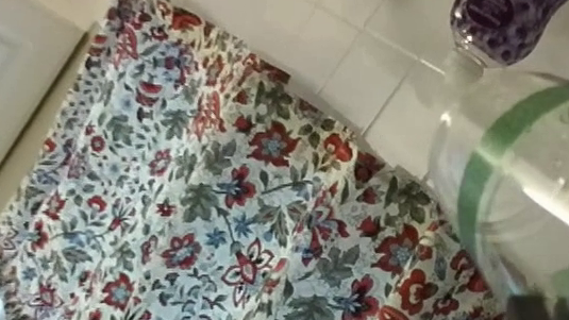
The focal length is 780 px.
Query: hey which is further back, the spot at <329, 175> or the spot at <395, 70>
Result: The spot at <395, 70>.
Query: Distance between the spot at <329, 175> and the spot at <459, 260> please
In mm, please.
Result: 166 millimeters.
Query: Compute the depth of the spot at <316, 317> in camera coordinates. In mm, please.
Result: 591 millimeters.
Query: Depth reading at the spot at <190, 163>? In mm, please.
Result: 867 millimeters.
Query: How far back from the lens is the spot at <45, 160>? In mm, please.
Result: 1239 millimeters.
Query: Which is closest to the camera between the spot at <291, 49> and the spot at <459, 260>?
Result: The spot at <459, 260>.
